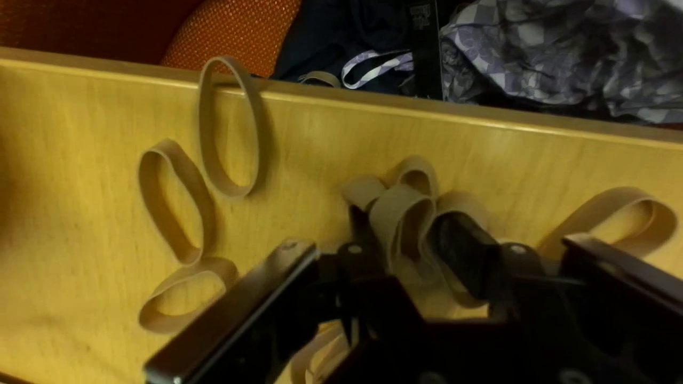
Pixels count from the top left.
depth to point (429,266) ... 16.7 centimeters
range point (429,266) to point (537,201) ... 5.2 centimeters
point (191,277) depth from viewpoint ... 18.3 centimeters
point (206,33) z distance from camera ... 44.2 centimeters
